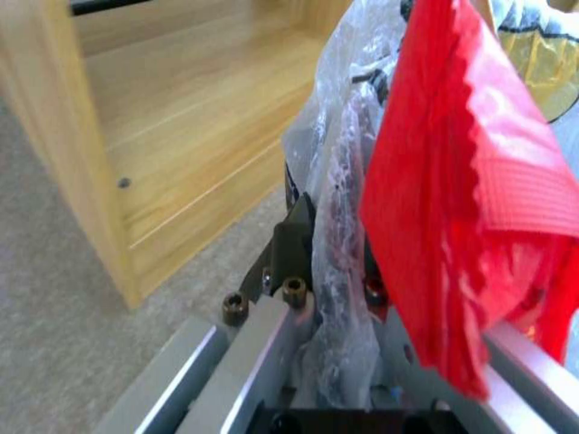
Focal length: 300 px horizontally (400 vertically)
Of the point at 557,41 and the point at 167,67, the shallower in depth is the point at 557,41.
The distance between the lens and the point at 34,408 is 30.3 cm.
Measured point to point, the point at 34,408 and the point at 167,67 are 39.7 cm apart.
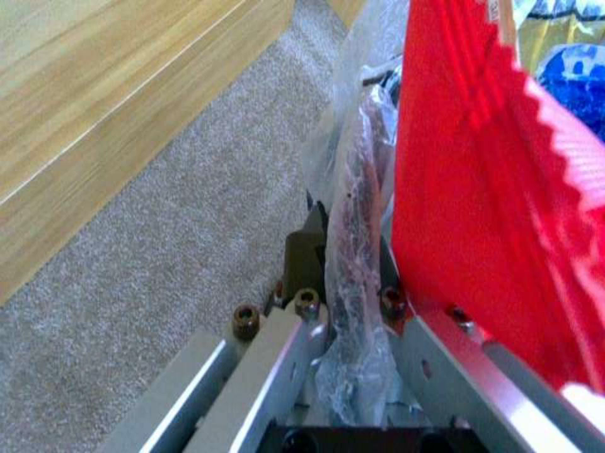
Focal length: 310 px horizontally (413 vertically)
Of the point at 3,263 and the point at 164,124, the shallower in depth is the point at 3,263.
The distance between the lens and the point at 53,406 is 24.0 cm.
Measured point to point, the point at 15,229 and the point at 53,406 are 10.9 cm apart.
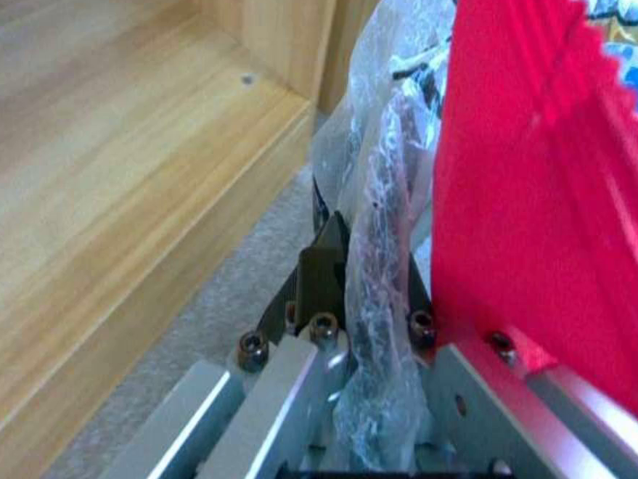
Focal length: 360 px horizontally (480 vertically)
Of the point at 411,121 and the point at 229,459, the shallower in depth is the point at 229,459.
The distance between the lens and the point at 589,77 is 6.5 cm.
Measured point to point, the point at 589,77 and the point at 492,440 are 5.7 cm apart.
